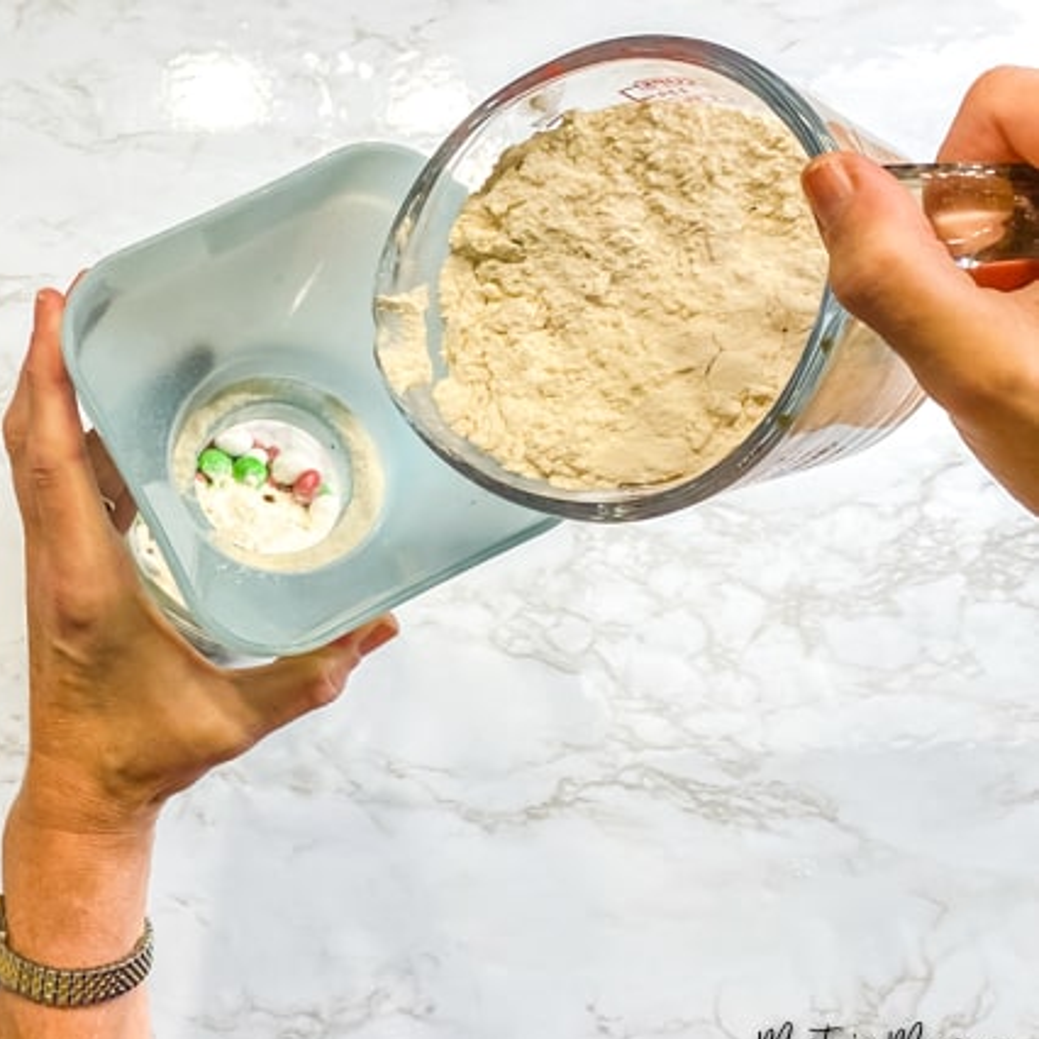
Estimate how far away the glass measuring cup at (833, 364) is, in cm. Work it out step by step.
Endpoints: (379, 360), (905, 364)
Actual size ≈ 18.5 cm
Size in pixels = sqrt((905 - 379)^2 + (364 - 360)^2) = 526 px
Focal length ≈ 1390 px
Distance from the camera = focal length * actual size / size in pixels = 1390 * 18.5 / 526 = 48.9 cm
